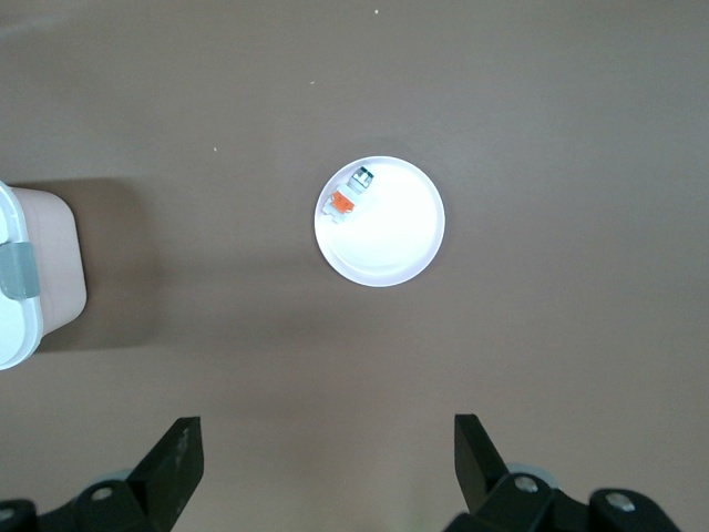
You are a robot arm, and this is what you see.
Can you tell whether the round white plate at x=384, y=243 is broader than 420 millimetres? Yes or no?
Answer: no
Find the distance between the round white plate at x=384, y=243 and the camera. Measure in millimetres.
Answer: 625 millimetres
